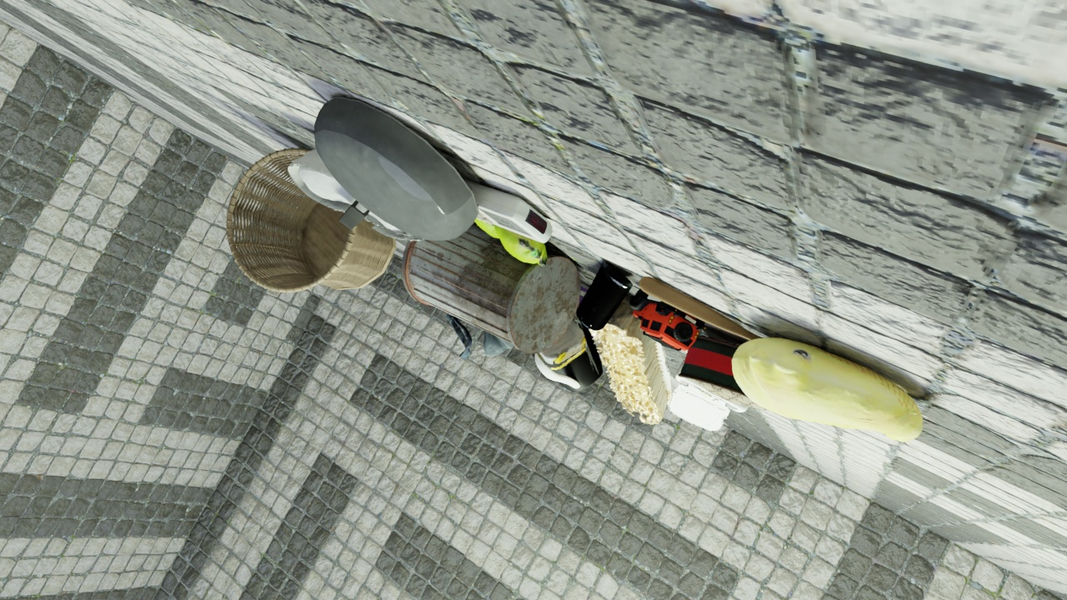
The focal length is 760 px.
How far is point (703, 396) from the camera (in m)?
1.06
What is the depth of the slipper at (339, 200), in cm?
96.0
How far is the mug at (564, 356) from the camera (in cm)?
105.0
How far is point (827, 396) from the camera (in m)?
0.63
